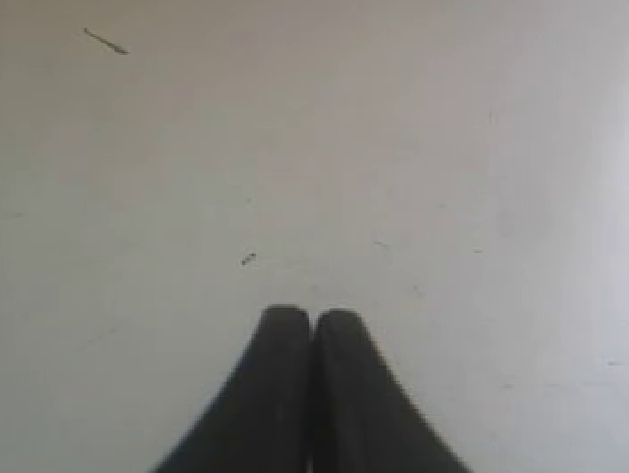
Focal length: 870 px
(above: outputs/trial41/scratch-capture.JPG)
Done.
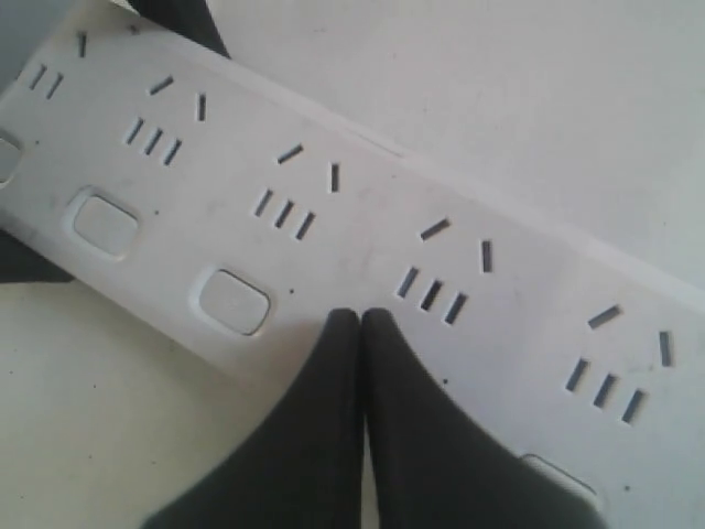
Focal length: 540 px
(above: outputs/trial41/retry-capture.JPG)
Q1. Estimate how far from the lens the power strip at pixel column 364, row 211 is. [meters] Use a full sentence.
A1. The image puts the power strip at pixel column 364, row 211 at a depth of 0.120 meters.

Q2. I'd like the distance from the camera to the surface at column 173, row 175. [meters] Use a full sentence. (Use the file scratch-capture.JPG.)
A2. Along the camera's viewing axis, the surface at column 173, row 175 is 0.349 meters out.

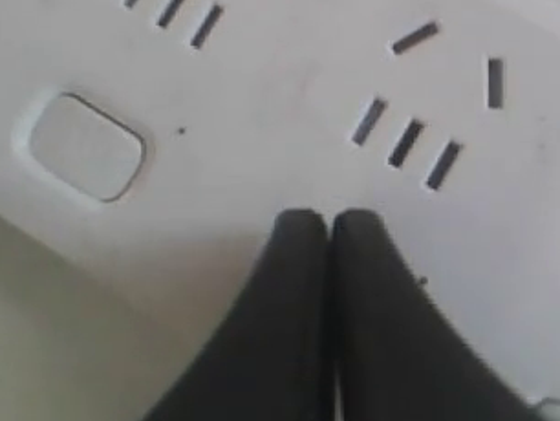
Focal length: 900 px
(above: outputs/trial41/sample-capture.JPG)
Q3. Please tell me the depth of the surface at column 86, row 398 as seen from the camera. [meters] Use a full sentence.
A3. The estimated depth of the surface at column 86, row 398 from the camera is 0.159 meters.

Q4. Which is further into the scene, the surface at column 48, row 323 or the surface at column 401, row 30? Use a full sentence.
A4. In this photo, of the surface at column 48, row 323 and the surface at column 401, row 30, the more distant one is the surface at column 48, row 323.

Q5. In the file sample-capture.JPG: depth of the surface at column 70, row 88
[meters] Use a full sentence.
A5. By my estimate, the surface at column 70, row 88 is 0.131 meters from the camera.

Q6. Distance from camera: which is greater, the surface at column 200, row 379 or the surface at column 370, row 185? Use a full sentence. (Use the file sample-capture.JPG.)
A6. Between the surface at column 200, row 379 and the surface at column 370, row 185, the object deeper in the scene is the surface at column 370, row 185.

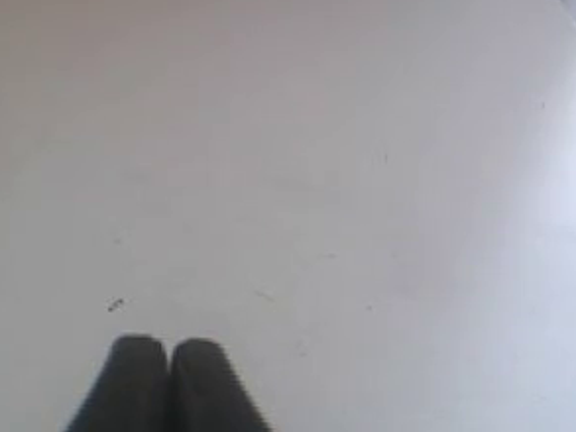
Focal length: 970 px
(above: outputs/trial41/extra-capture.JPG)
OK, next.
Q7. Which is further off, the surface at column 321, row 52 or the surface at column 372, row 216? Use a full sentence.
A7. Measured from the camera, the farther of the surface at column 321, row 52 and the surface at column 372, row 216 is the surface at column 321, row 52.

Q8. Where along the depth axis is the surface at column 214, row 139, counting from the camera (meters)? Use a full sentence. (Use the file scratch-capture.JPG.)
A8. From where the picture was taken, the surface at column 214, row 139 is about 0.368 meters away.

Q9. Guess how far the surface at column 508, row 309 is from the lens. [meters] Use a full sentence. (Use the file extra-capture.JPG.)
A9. The surface at column 508, row 309 has a depth from the camera of 0.345 meters.

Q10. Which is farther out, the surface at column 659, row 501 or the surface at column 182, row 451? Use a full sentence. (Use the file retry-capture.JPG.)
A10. Of the surface at column 659, row 501 and the surface at column 182, row 451, the camera is farther from the surface at column 182, row 451.

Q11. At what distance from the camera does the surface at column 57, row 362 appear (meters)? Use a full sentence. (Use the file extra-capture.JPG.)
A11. Measured from the camera, the surface at column 57, row 362 is 0.288 meters away.

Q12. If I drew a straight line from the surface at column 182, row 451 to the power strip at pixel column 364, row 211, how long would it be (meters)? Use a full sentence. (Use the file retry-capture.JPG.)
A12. Going straight from the surface at column 182, row 451 to the power strip at pixel column 364, row 211 covers 0.073 meters.

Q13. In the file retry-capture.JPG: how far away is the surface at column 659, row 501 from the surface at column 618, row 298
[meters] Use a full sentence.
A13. A straight line from the surface at column 618, row 298 to the surface at column 659, row 501 would be 0.039 meters long.

